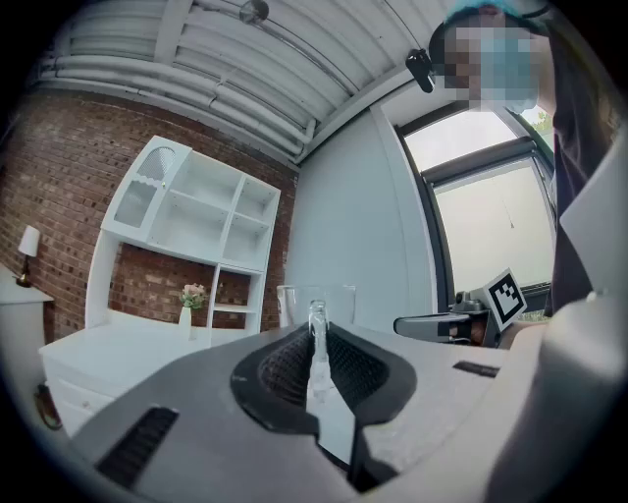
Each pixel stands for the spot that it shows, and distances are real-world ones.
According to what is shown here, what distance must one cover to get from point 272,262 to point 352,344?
1.315 m

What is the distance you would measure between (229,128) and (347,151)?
1249mm

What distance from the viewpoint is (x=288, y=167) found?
168.8 centimetres

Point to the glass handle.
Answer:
(316, 329)

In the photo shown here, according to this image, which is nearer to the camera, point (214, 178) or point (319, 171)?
point (214, 178)

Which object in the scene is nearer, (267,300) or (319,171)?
(267,300)

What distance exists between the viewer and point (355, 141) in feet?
3.605

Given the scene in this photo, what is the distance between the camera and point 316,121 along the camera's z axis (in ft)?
4.721

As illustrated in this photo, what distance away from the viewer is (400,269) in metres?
0.616

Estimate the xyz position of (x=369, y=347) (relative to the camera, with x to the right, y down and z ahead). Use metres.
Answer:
(0.030, 0.053, 0.070)

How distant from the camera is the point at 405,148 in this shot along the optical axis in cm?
93.1

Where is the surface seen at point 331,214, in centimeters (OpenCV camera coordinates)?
(11.7, -26.7, 109.0)

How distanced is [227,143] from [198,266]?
1.232m

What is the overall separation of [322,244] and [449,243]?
82.9cm

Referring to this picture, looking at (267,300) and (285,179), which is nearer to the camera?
(267,300)

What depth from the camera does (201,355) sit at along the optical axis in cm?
5.2

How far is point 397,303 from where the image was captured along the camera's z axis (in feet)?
1.916

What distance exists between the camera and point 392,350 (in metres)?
0.063
